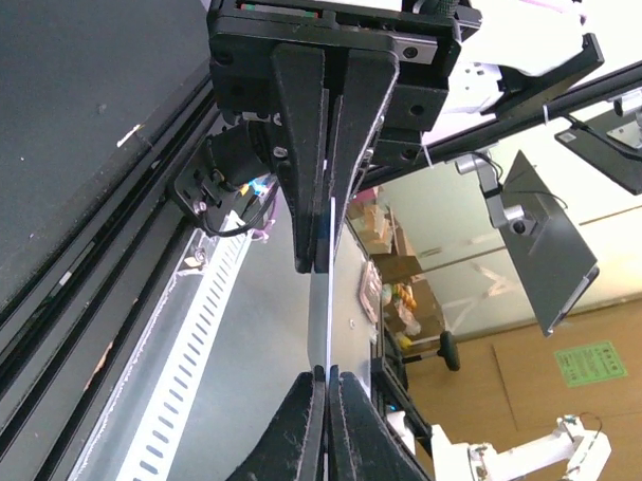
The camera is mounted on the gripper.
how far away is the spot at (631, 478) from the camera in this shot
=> roughly 2.834 meters
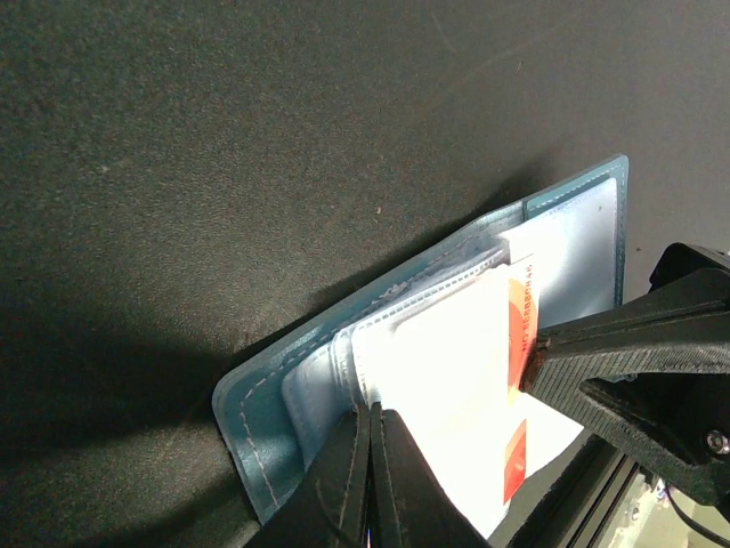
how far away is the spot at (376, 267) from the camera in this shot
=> roughly 0.102 meters
